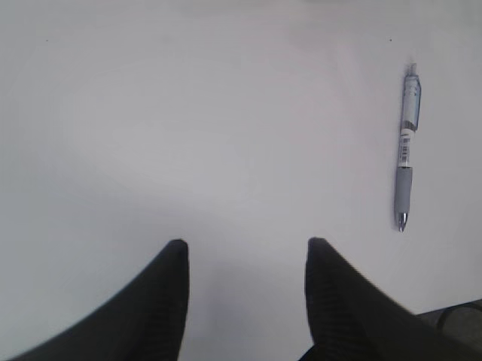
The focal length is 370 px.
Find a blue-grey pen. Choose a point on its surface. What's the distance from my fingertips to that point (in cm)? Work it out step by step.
Where the fingertips would meet: at (247, 265), depth ≈ 12.0 cm
Blue-grey pen: at (407, 150), depth ≈ 31.9 cm
Forward = object depth − fingertip depth = 31.9 − 12.0 = 19.9 cm
Right of the fingertips ≈ 14.0 cm
Down from the fingertips ≈ -4.7 cm
Distance = √(forward² + right² + down²) = √(19.9² + 14.0² + (-4.7)²) = 24.8 cm
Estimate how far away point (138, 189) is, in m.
0.289
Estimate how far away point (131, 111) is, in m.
0.294
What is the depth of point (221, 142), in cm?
30.2
